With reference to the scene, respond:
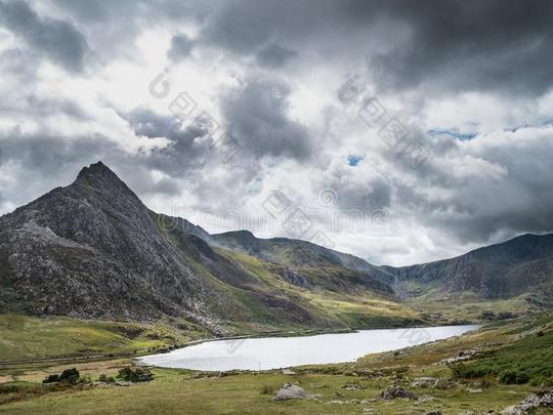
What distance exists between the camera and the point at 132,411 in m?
44.4

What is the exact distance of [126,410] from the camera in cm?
4519

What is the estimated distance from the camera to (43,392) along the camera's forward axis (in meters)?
60.5

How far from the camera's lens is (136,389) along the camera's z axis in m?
61.3

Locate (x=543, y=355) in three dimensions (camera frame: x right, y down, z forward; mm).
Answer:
(35779, 19749, 61073)

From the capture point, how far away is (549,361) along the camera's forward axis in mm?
55312

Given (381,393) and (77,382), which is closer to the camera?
(381,393)

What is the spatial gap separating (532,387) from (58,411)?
160 feet

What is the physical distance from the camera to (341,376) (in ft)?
249

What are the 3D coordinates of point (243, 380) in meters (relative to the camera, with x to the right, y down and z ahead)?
(-5.04, 26.34, 70.31)

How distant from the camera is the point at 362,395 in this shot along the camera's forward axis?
175 feet

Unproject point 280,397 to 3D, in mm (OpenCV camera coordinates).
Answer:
(405, 20474, 49853)

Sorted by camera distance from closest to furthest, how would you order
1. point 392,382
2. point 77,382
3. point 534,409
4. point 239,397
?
point 534,409
point 239,397
point 392,382
point 77,382

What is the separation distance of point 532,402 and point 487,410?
349 cm

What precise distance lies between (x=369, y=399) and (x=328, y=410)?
7.85 m

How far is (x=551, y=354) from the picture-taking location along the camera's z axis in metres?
59.7

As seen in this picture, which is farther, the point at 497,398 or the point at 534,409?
the point at 497,398

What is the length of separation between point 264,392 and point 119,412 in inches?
682

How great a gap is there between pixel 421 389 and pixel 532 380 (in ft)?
39.4

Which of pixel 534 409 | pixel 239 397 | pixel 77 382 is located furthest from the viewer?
pixel 77 382

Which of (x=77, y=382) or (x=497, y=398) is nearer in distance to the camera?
(x=497, y=398)

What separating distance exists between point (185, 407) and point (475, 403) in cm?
2785

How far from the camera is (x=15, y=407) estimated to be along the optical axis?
48949mm
